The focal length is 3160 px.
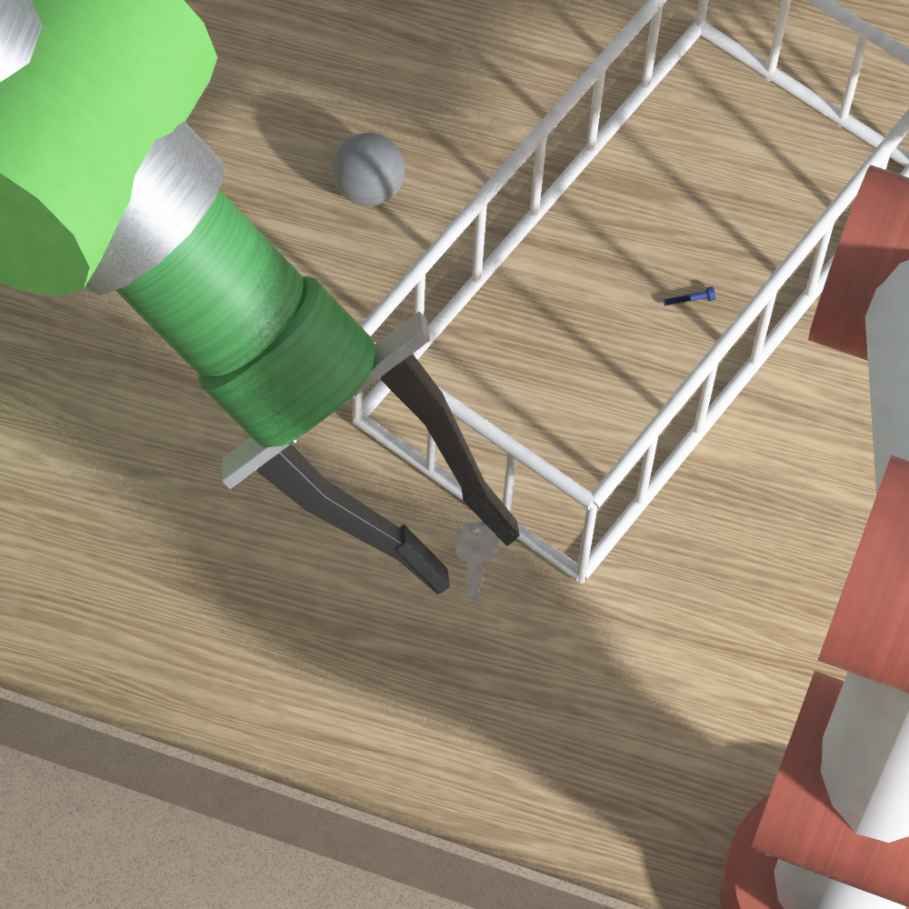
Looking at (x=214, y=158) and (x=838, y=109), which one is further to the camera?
(x=838, y=109)

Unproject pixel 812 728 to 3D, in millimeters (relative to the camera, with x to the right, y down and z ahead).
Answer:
(157, 120, 1387)

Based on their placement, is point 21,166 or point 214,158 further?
point 214,158

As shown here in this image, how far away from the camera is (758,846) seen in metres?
1.407

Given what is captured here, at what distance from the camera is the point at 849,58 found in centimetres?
177.5

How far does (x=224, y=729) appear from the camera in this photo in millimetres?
1591

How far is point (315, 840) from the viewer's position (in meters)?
1.543

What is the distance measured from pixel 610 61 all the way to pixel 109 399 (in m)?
0.318

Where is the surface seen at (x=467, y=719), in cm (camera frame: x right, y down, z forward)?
(0.7, 13.4, 159.8)

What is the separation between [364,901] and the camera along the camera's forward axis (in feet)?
5.091

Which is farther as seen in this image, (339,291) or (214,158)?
(339,291)

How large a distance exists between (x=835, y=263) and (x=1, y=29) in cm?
39.0

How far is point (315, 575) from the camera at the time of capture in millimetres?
1629

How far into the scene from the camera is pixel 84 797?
157.1cm

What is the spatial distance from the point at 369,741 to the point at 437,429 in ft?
0.771

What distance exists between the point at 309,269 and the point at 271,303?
345mm

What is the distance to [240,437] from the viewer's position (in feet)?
5.453
